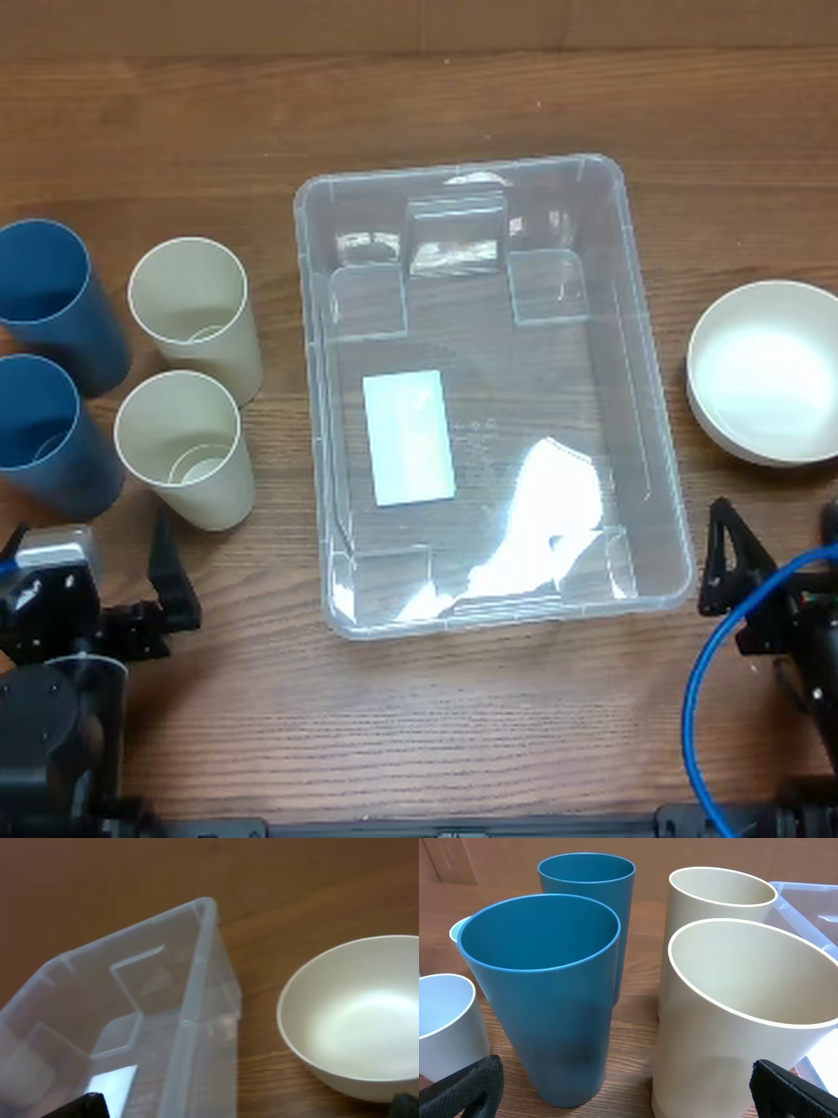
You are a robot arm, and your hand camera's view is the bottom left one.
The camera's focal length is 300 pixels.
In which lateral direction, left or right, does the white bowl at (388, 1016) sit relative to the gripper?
Right
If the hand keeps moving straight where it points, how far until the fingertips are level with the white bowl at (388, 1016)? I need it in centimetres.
Around 19.7 cm
